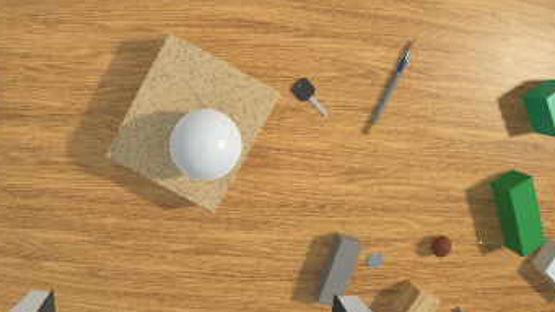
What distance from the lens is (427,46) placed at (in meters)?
0.549

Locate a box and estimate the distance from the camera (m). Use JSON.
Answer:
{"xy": [181, 93], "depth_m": 0.471}

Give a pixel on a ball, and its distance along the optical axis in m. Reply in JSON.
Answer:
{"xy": [205, 145], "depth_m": 0.416}

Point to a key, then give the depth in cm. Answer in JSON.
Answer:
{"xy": [306, 93], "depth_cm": 53.3}

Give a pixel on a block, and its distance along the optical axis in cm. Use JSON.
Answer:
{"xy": [337, 268], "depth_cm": 54.5}

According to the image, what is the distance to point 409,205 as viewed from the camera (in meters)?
0.576

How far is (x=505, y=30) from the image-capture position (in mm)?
562

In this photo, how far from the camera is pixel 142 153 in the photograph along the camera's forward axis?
0.474 meters

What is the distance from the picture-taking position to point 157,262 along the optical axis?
0.540 meters

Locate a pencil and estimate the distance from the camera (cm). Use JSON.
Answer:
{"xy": [389, 90], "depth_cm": 54.3}

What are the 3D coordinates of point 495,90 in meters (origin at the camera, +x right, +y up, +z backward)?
(0.276, 0.081, -0.572)

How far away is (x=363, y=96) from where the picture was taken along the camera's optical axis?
54.6 cm

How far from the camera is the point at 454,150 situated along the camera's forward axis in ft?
1.885

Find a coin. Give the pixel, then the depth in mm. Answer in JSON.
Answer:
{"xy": [375, 260], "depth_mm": 578}

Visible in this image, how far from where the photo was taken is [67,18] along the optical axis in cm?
48.2
